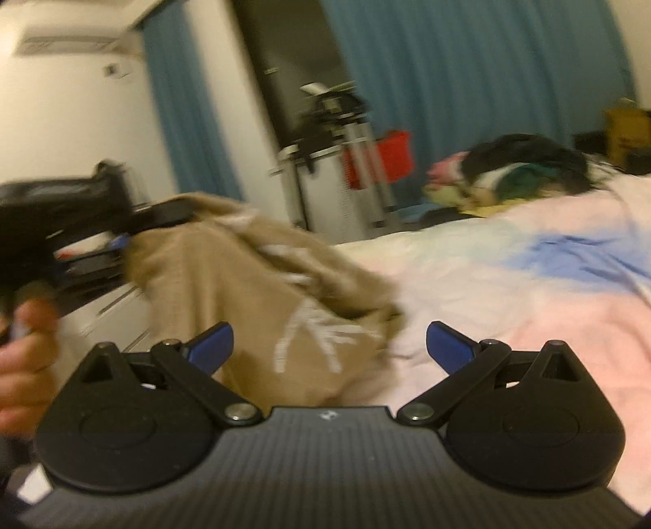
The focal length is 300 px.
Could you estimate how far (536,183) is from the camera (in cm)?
95.2

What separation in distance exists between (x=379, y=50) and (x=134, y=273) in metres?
1.571

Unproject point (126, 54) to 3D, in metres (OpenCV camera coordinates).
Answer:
(-1.440, -1.410, 1.398)

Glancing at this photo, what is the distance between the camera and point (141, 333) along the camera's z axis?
1.060 meters

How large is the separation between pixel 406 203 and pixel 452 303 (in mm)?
1166

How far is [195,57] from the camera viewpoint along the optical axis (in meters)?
1.519

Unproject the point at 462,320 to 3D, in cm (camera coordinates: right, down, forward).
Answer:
(15.4, 7.7, 32.5)

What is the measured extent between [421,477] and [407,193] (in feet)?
5.067

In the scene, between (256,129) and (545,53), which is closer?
(545,53)

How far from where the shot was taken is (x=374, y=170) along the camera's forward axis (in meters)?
1.245

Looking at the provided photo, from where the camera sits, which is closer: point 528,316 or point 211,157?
point 528,316

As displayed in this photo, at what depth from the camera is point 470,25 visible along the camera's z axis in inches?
42.71

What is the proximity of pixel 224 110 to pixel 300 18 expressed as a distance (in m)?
0.782

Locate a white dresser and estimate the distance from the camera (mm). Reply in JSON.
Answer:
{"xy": [114, 309], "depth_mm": 962}

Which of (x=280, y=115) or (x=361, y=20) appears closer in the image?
(x=361, y=20)

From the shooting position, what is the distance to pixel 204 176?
5.923ft

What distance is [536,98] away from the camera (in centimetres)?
114.3

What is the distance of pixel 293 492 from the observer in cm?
3.8
